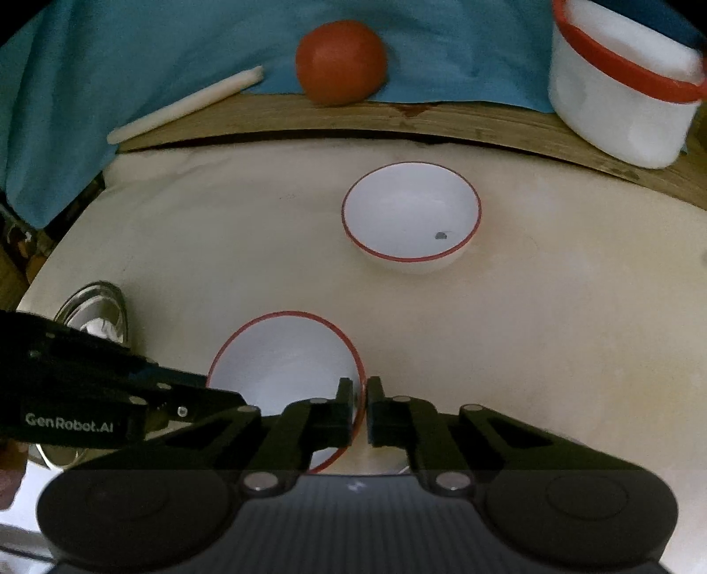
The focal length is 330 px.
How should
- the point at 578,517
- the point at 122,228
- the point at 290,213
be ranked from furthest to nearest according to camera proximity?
the point at 122,228, the point at 290,213, the point at 578,517

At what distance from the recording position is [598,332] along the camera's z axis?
16.0 centimetres

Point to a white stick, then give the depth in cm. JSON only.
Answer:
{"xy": [186, 104], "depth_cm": 26.6}

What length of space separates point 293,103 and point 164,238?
7.05 inches

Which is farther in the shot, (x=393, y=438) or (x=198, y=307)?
(x=198, y=307)

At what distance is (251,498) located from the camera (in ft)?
0.158

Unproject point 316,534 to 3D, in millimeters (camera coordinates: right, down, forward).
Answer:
(-7, 36, 40)

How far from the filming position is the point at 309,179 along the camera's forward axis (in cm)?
26.5

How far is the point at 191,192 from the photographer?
0.301 meters

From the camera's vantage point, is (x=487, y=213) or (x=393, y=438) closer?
(x=393, y=438)

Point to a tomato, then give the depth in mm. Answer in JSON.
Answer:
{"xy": [340, 62], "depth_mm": 177}

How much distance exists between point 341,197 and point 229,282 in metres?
0.110

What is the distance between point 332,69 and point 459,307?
182 mm

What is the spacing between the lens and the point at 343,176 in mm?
256

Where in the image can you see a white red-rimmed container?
[619, 87]

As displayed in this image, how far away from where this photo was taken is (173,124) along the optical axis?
28.0cm

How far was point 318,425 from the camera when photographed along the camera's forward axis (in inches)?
3.54

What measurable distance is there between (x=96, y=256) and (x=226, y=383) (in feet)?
1.013

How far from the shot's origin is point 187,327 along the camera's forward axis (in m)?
0.219

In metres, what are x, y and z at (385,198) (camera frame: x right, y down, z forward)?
(0.018, -0.073, 0.217)

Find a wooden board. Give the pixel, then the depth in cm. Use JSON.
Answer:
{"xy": [397, 119], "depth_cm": 19.5}
